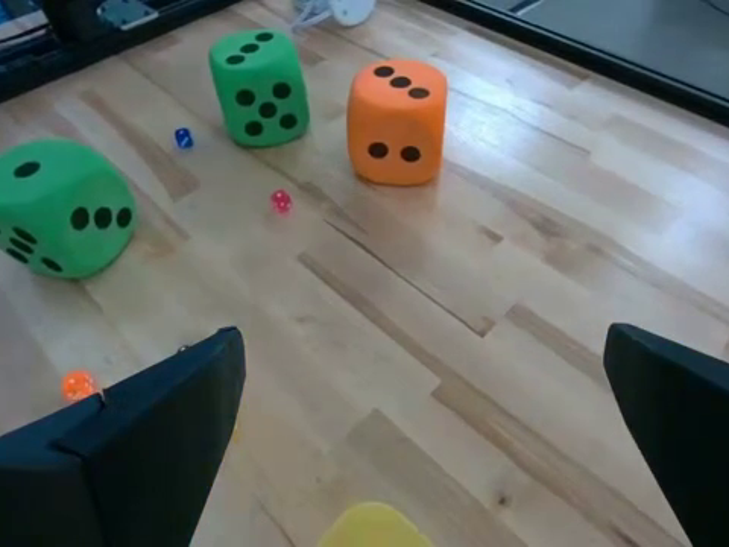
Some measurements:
If the orange die near (400, 88) were knocked directly away from the teal die near (254, 61), would it slide toward the right or left edge of the picture?
Right.
If the teal die near (254, 61) is towed to the right on screen, is it being pulled toward the orange die near (400, 88)?
Yes.
